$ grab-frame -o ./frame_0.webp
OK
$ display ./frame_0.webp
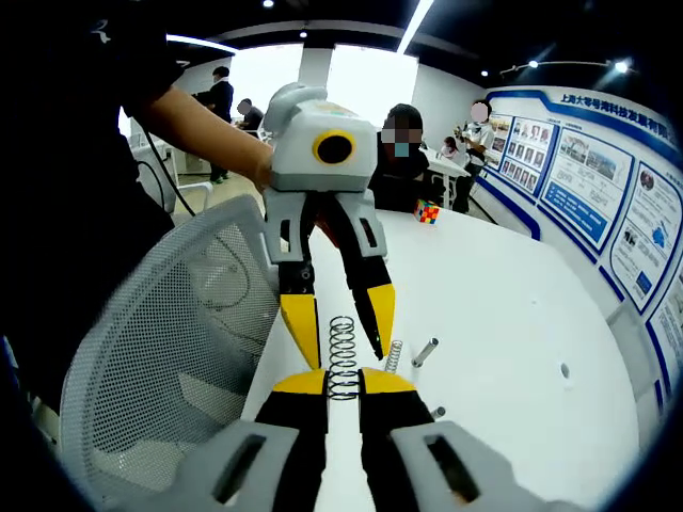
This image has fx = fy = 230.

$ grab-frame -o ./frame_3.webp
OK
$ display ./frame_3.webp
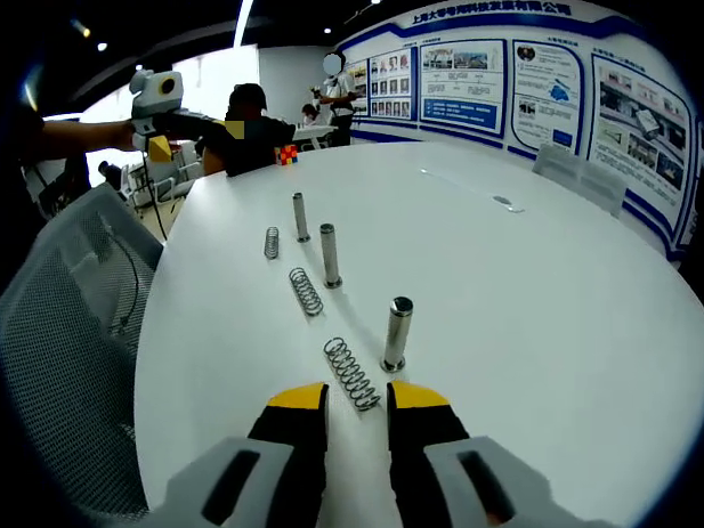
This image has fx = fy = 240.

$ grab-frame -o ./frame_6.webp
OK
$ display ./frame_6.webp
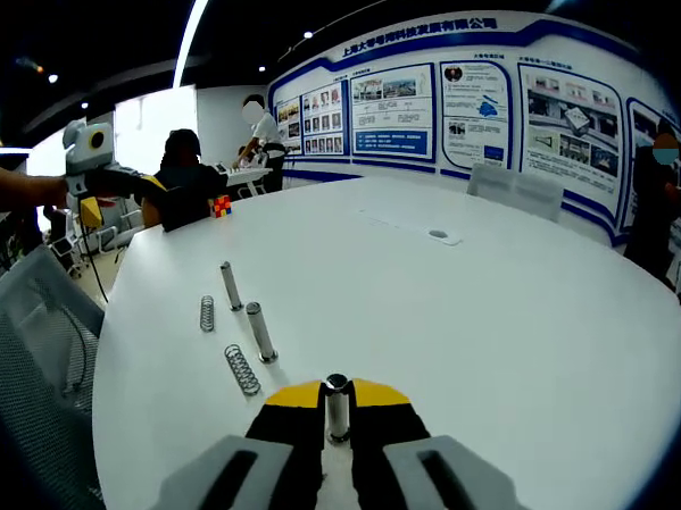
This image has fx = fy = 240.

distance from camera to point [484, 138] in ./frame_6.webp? 161.0 centimetres.
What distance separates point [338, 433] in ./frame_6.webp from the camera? 11.9 centimetres.
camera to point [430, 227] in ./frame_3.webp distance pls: 30.4 centimetres.
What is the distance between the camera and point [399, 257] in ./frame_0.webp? 48.5 centimetres.
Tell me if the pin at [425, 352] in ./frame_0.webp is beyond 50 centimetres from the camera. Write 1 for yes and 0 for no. 0
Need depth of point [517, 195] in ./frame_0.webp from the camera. 242.2 centimetres.
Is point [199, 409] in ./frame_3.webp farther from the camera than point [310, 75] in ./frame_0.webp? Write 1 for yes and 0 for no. 0
